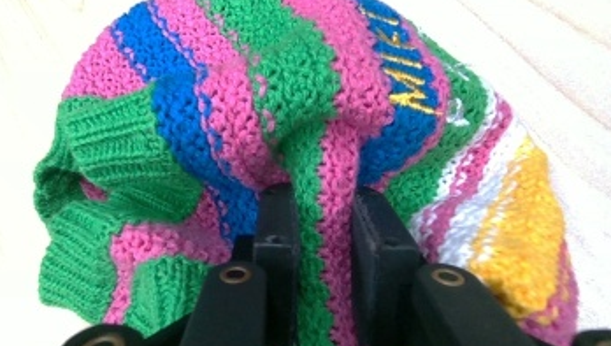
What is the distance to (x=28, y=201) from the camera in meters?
0.144

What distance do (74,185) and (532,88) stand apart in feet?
0.464

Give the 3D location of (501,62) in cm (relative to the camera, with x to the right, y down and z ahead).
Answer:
(6.1, -3.5, 12.5)

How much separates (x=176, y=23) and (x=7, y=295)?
0.122m

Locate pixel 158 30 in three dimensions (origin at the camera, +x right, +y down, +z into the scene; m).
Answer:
(-0.038, -0.037, 0.098)

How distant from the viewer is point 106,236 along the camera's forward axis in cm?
9.4

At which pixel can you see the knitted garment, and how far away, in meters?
(322, 108), 0.085 meters

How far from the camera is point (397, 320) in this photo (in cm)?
7.6

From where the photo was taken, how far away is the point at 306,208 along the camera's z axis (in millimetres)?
89

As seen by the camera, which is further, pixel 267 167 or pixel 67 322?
pixel 67 322

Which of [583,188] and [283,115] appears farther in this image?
[583,188]

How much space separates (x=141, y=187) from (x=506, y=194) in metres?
0.088

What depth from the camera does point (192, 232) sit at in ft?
0.324

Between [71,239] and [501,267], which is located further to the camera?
[71,239]

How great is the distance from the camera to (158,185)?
92mm

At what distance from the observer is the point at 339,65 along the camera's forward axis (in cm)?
8.6

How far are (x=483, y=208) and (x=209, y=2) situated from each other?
0.281ft

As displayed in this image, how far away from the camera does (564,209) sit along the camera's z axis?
0.363ft
